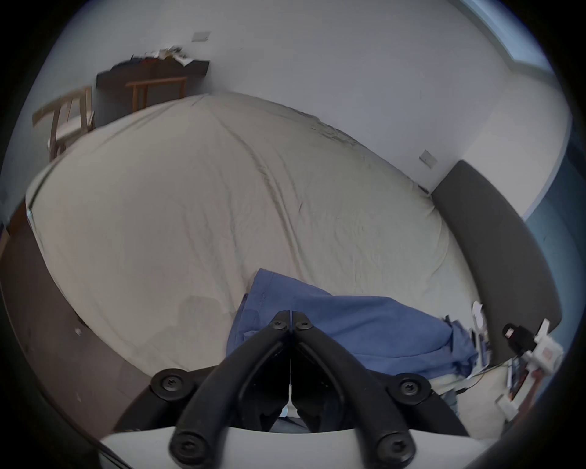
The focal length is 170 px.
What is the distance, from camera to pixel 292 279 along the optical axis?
0.25 meters

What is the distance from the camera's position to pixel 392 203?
65.2 centimetres

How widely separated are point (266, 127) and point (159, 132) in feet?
1.41

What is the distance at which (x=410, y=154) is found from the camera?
114.8 cm

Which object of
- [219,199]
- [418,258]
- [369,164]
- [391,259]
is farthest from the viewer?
[369,164]

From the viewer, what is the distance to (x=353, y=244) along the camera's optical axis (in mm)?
369

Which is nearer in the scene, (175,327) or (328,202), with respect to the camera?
(175,327)

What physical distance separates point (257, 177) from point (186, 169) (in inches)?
6.44

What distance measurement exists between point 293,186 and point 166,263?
1.056 ft

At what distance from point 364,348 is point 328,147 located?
2.667 feet

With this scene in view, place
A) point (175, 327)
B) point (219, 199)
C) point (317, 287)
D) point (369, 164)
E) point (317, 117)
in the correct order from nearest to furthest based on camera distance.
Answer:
point (175, 327)
point (317, 287)
point (219, 199)
point (369, 164)
point (317, 117)

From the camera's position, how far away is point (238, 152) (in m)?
0.43

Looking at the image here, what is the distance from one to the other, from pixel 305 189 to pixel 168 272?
351mm

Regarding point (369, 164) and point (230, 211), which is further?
point (369, 164)

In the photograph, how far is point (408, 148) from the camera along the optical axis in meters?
1.12

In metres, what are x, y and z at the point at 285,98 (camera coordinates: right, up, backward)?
(-0.057, 1.047, -1.066)

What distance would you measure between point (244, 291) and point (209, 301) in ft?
0.16

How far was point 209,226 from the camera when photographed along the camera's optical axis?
26.0 cm

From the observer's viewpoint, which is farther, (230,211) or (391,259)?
(391,259)

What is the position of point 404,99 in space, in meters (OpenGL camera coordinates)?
(0.831, 1.010, -0.851)

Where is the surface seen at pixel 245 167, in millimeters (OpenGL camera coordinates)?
(-116, 166, -395)

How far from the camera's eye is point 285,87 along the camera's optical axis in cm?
100.1

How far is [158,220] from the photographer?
0.23 meters
